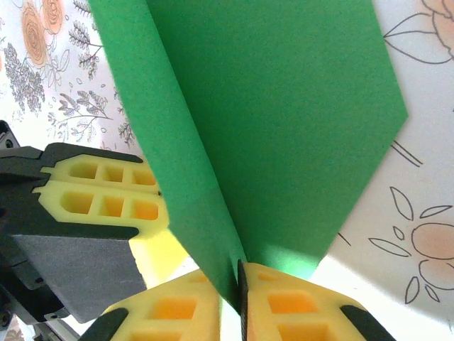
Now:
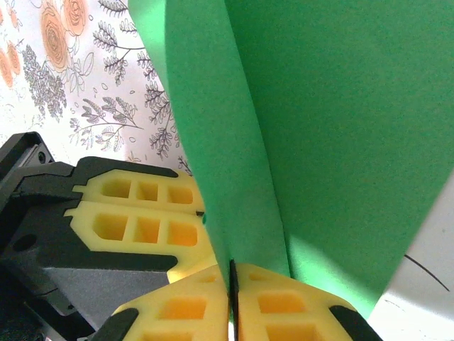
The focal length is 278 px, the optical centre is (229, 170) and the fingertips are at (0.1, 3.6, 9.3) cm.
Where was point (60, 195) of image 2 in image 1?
[29, 175]
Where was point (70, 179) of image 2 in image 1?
[38, 161]
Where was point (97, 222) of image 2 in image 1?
[64, 198]
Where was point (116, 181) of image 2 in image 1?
[84, 164]
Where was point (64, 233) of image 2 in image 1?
[33, 207]
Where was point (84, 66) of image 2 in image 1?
[61, 62]
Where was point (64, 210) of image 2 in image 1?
[33, 188]
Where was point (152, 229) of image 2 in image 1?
[117, 205]
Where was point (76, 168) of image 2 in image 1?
[45, 152]
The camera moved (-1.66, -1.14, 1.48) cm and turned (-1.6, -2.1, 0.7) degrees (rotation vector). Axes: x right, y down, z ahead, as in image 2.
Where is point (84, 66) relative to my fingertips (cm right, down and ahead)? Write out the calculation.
In image 1: (61, 62)
Lens distortion: small, but the parallax is too slight for a reliable depth
Depth by eye ~ 17.3 cm
Right of the camera = (x - centre x) * depth / focal length = (84 - 229) * 17.3 / 278 = -9.0 cm
Down from the camera = (y - centre y) * depth / focal length = (66 - 170) * 17.3 / 278 = -6.5 cm
Offset = (right, down, depth) - fingertips = (-9.0, -6.5, 17.3) - (0.1, 3.6, 9.3) = (-9.1, -10.1, 8.0) cm
Between the fingers? no
